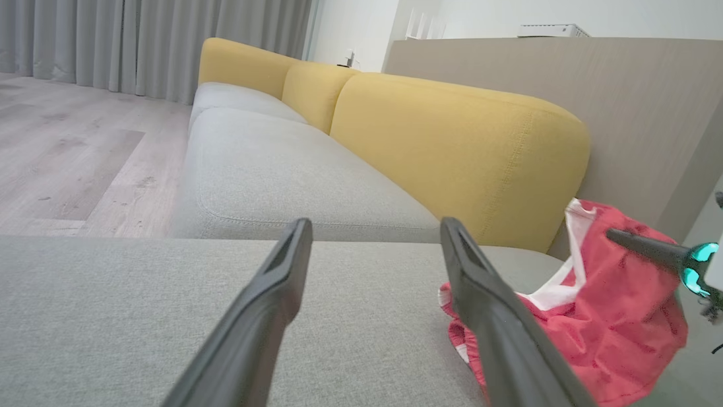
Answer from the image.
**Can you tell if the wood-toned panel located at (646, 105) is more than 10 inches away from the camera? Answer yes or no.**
Yes

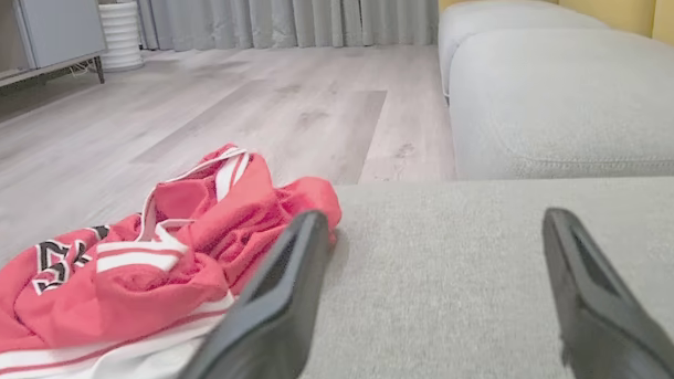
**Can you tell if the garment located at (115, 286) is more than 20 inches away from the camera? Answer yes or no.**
No

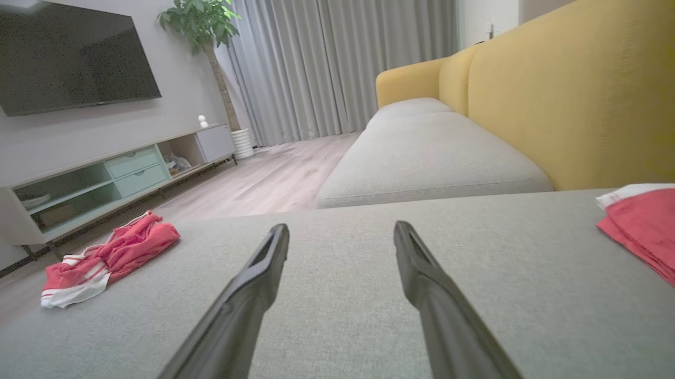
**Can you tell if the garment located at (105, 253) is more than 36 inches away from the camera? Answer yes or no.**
No

